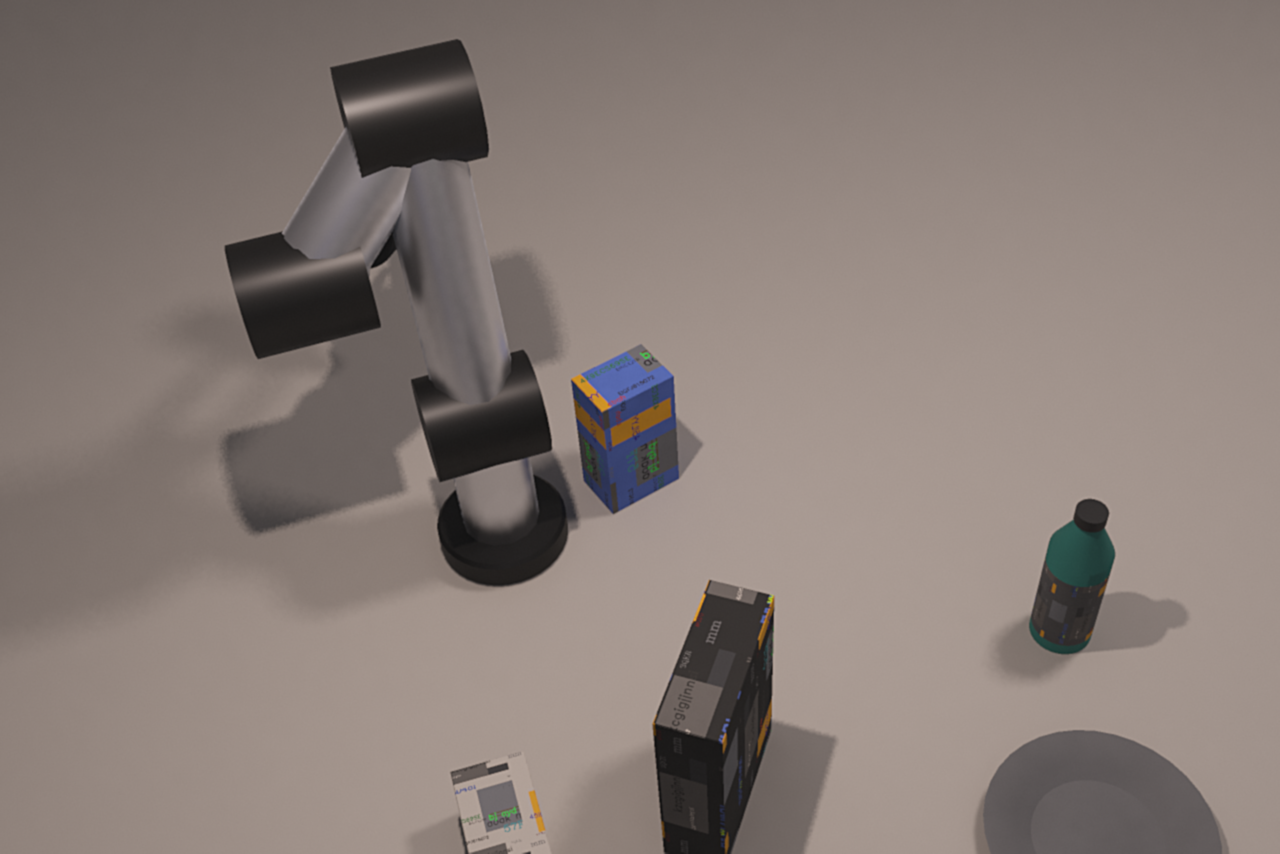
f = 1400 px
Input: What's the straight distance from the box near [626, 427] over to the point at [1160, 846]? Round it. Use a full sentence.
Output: The Euclidean distance from the box near [626, 427] to the point at [1160, 846] measures 2 ft.
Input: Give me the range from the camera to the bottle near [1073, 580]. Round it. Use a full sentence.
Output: Looking through the camera, the bottle near [1073, 580] is about 4 ft away.
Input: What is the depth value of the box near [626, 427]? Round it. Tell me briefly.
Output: The camera depth at the box near [626, 427] is 5 ft.
